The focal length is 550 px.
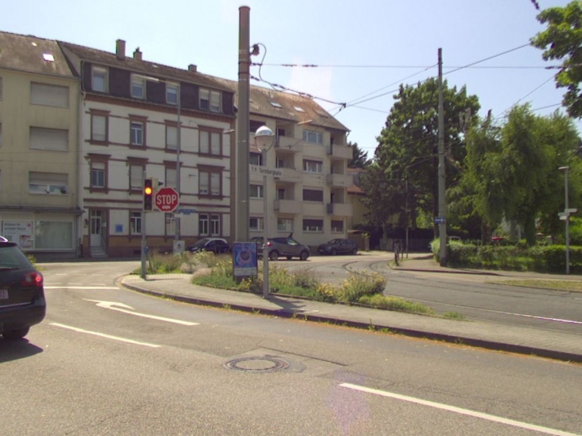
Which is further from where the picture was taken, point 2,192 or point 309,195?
point 309,195

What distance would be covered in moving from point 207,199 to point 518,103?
80.7ft

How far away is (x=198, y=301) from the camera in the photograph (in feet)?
39.6

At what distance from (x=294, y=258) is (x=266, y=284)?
77.1ft

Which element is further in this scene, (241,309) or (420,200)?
(420,200)

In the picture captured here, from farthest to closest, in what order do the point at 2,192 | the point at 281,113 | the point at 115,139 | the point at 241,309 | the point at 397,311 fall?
the point at 281,113, the point at 115,139, the point at 2,192, the point at 241,309, the point at 397,311

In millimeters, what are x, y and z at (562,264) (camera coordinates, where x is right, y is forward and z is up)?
(11959, 25014, -2026)

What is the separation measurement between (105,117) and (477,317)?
34.0m

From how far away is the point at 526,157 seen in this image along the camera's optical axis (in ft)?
93.9

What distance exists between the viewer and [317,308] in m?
10.7

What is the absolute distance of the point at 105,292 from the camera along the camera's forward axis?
1485 cm

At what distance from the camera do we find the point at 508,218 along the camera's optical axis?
36.0 m

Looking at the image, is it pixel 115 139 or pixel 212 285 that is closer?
pixel 212 285

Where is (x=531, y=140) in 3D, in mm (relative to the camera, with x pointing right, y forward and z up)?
(12398, 29166, 3881)

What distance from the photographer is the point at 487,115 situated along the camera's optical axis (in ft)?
102

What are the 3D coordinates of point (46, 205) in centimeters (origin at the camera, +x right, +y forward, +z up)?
(-1649, 3643, 84)

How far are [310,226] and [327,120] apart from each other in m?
11.4

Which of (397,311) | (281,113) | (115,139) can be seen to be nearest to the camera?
(397,311)

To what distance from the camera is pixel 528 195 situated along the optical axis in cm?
3509

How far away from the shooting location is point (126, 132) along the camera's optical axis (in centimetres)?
4025

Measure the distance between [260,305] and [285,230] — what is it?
39.2 metres

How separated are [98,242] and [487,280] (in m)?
27.8

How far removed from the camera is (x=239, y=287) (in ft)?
45.1
